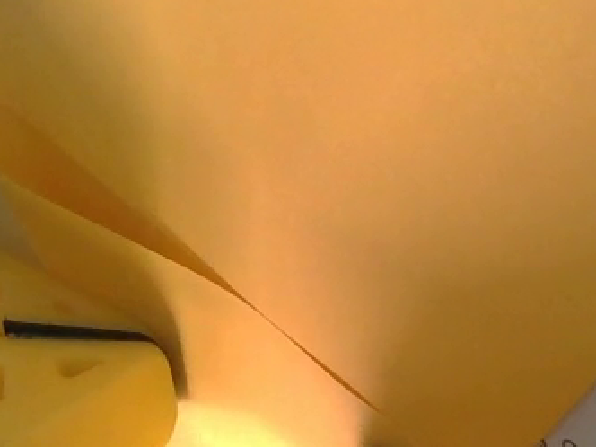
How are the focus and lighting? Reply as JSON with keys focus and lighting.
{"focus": "soft", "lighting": "warm and uneven"}

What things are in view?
Orange-yellow paper-like sheets, a yellow gripper finger with a black strip, and a bit of a pale surface with dark marks in the corner.

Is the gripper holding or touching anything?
The yellow finger is right by the orange-yellow sheet, but it isn't clear whether it is touching or holding it.

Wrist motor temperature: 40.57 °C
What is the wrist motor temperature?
The wrist motor temperature is 40.57 °C.

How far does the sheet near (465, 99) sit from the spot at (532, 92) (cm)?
Somewhere around 0.7 cm.

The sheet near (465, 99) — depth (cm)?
That's 6.5 cm.

